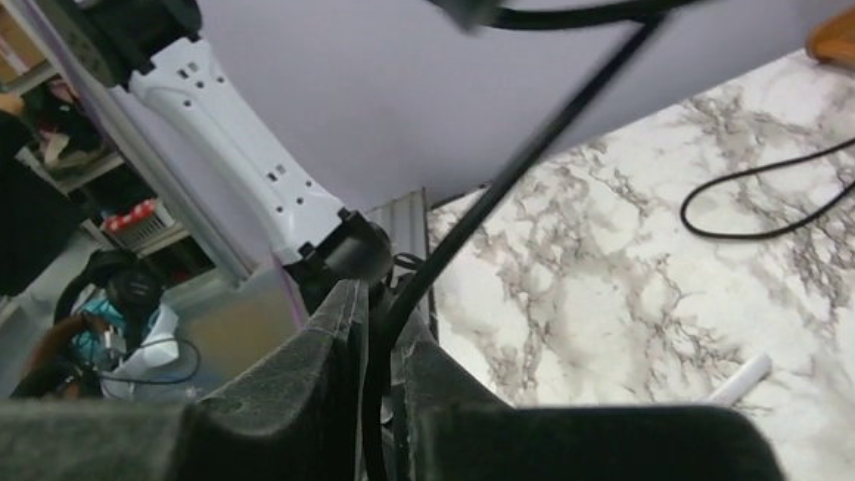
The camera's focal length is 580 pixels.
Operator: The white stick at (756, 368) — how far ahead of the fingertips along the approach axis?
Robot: 9.1 centimetres
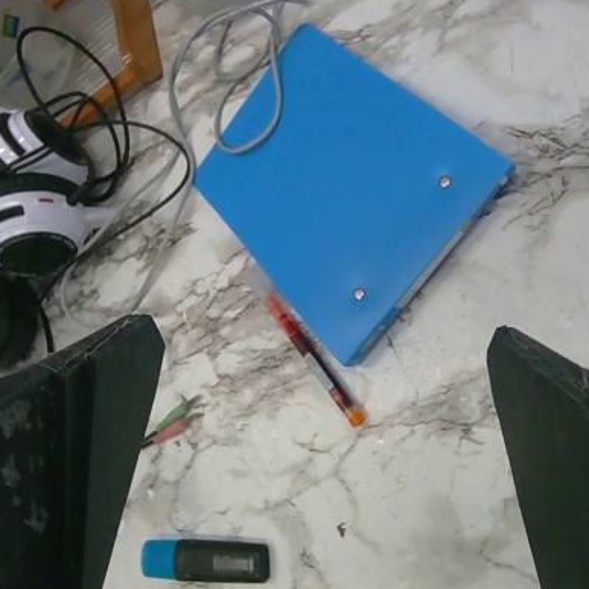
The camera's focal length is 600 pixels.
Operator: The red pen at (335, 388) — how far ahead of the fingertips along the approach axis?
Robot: 11.0 centimetres
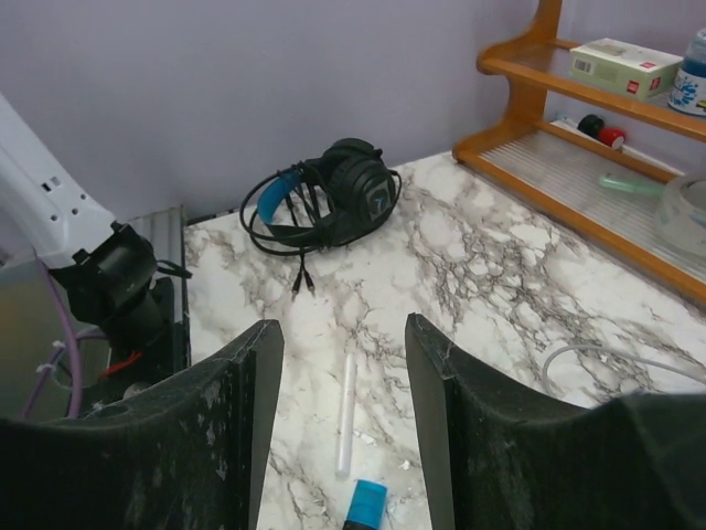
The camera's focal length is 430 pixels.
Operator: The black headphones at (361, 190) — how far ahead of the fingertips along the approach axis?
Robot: 36.0 centimetres
